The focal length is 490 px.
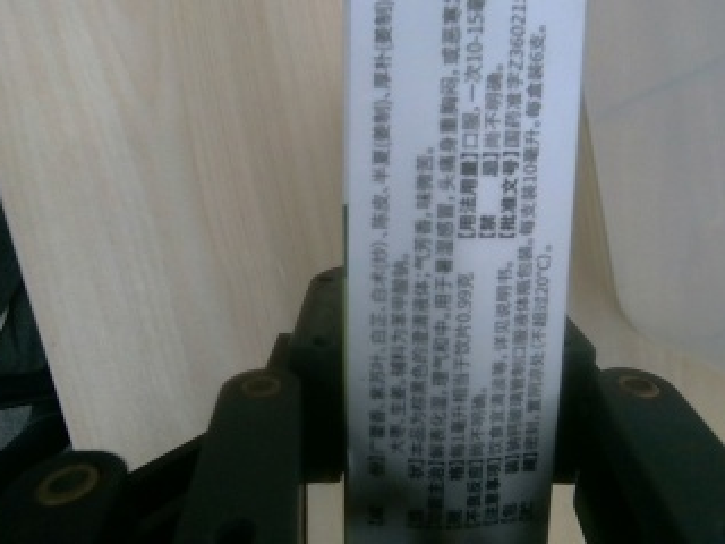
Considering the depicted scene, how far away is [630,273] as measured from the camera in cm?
19.2

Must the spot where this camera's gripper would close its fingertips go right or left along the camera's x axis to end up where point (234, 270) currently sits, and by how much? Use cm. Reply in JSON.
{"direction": "left", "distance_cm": 6.0}

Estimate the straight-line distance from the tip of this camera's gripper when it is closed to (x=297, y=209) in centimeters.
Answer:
8.7

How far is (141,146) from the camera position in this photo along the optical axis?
0.597 feet

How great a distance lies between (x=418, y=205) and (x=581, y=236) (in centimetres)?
14.9

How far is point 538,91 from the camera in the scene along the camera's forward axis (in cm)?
6.2

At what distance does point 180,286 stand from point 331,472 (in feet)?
0.432

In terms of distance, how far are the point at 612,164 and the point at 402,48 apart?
0.155 metres

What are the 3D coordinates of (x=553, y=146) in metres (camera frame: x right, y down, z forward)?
(0.025, -0.017, 0.064)

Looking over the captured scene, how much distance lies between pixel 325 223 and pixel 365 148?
127 mm

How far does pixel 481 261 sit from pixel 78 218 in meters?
0.173

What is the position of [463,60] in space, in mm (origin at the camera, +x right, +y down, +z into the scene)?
(13, -26, 61)

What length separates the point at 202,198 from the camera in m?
0.185

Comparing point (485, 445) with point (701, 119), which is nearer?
point (485, 445)

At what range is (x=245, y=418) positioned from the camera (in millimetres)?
67

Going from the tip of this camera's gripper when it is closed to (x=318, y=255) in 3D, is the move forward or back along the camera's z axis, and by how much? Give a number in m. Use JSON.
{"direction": "forward", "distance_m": 0.077}

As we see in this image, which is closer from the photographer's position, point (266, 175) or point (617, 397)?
point (617, 397)

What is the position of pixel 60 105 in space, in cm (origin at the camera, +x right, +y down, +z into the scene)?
(-10.9, -6.0, 17.9)

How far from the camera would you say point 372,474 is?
7.1 cm

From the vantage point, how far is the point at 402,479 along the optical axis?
0.071 metres

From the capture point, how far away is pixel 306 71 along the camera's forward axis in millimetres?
178

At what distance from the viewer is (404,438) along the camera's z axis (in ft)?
0.228

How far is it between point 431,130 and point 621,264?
6.33 inches

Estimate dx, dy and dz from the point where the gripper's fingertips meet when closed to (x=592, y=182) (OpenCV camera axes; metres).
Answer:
(0.077, -0.041, 0.074)

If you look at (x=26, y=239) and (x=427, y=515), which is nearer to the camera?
(x=427, y=515)
